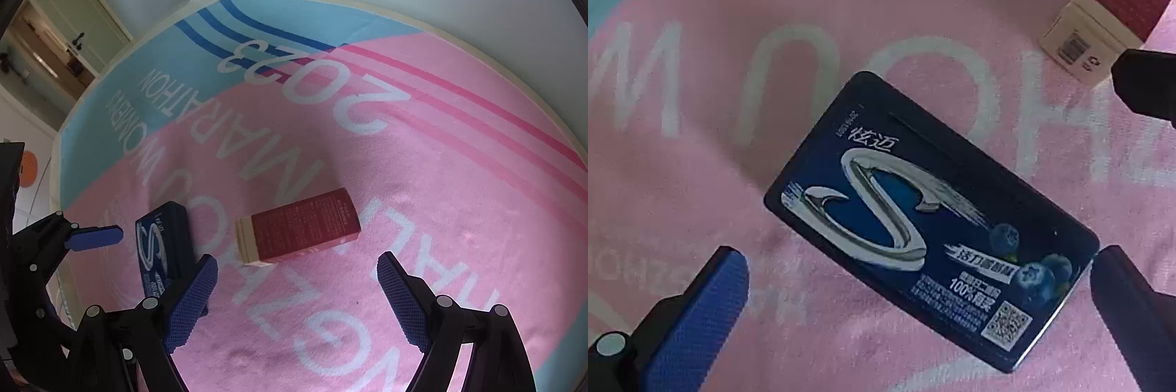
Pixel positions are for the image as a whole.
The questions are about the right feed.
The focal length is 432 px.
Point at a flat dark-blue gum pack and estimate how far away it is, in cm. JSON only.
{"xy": [931, 220], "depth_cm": 11.8}
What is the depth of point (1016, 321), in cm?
11.4
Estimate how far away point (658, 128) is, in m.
0.139
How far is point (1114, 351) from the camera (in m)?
0.132
